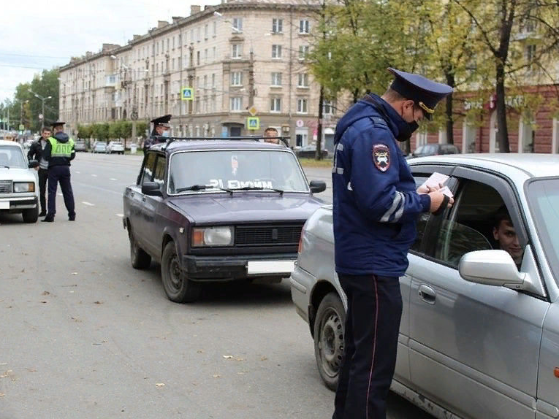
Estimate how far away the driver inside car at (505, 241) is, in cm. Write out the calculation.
Opposite edges: (497, 210), (519, 267)
True size ≈ 31.0 cm
Size in pixels = √((519 - 497)² + (267 - 210)²) = 61 px
Focal length ≈ 940 px
Distance from the camera = focal length · true size / size in pixels = 940 · 31.0 / 61 = 477.7 cm
